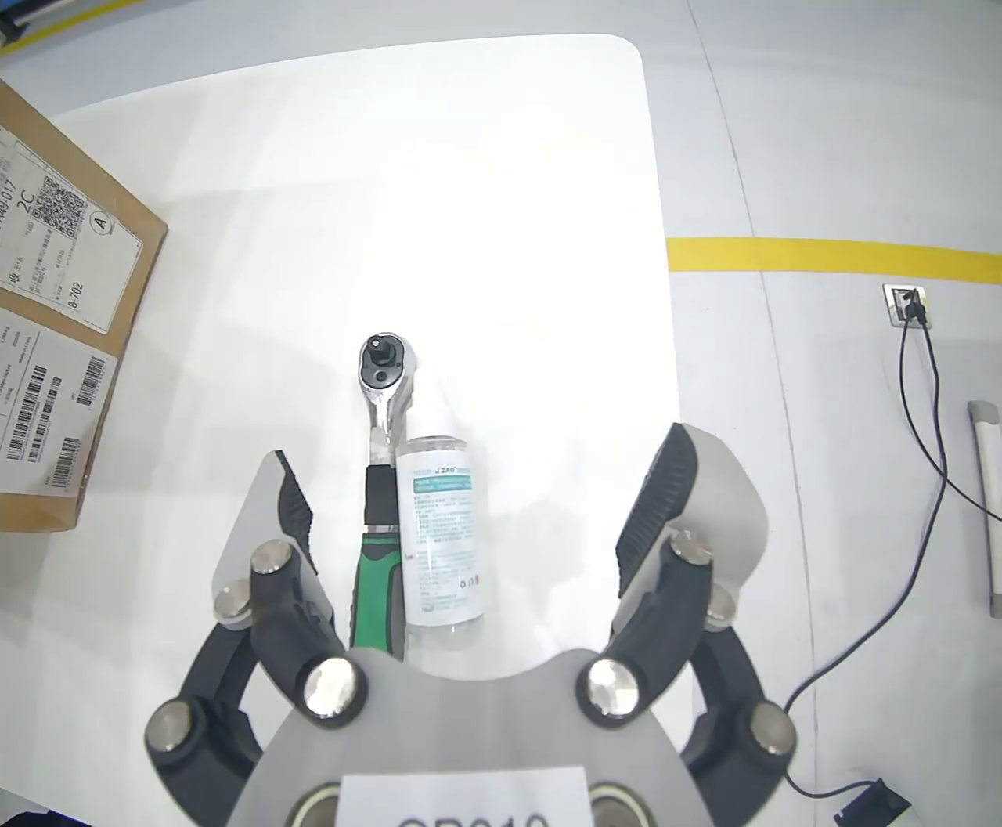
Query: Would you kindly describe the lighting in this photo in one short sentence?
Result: The lighting is bright, with the middle of the white tabletop looking overexposed.
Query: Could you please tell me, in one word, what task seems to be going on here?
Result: Grasping
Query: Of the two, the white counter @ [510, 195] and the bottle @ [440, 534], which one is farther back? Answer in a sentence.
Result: My answer is the white counter.
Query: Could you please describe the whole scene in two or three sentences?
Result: An open two-fingered gripper is positioned above a white table holding a green-handled ratchet wrench and a clear bottle with a printed label, lying side by side. A brown cardboard box with white shipping labels sits at the left. Beyond the table is a pale floor with a yellow stripe and black cables plugged into a floor socket.
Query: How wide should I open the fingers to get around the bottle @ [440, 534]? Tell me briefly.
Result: 3.6cm or so.
